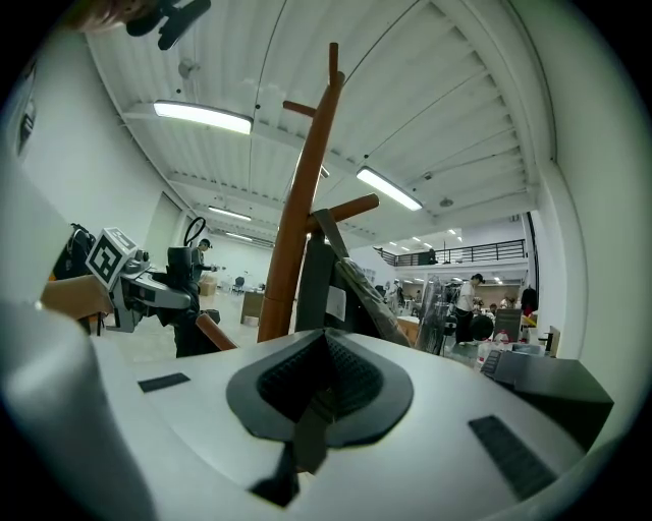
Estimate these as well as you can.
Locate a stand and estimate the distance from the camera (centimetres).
(301,203), 16 cm

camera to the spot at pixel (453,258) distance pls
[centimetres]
364 cm

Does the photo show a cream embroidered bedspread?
no

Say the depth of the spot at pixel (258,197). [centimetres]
322 cm

